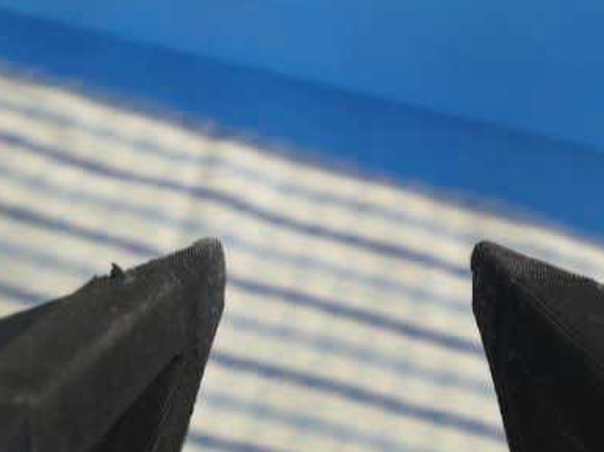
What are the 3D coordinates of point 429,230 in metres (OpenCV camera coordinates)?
(0.043, 0.002, 0.336)

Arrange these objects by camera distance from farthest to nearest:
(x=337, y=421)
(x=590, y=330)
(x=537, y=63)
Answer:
(x=537, y=63)
(x=337, y=421)
(x=590, y=330)

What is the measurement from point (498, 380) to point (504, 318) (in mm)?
13

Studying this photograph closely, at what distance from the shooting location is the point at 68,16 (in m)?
0.38

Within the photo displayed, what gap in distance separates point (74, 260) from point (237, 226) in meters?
0.05

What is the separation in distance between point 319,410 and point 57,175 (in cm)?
12.1

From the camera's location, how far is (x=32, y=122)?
0.35 meters

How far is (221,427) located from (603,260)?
0.14m

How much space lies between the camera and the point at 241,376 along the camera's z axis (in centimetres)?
30.3

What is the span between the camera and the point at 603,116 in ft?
1.25

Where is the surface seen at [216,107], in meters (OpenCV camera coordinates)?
(-0.031, -0.043, 0.363)

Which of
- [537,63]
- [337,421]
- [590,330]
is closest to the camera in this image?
[590,330]

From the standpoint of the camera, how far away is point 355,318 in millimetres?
316

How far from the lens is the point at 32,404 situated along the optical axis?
0.308ft

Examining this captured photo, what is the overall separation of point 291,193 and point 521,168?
8.8 centimetres

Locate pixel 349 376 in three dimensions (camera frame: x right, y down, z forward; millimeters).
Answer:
(15, 46, 308)

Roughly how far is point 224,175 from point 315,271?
0.166ft

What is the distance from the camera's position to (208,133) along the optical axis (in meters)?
0.36

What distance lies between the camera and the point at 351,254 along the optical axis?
1.074 ft

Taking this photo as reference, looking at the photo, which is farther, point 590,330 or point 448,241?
point 448,241

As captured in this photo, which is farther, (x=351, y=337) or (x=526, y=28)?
(x=526, y=28)

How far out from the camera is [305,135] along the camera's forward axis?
35.9cm
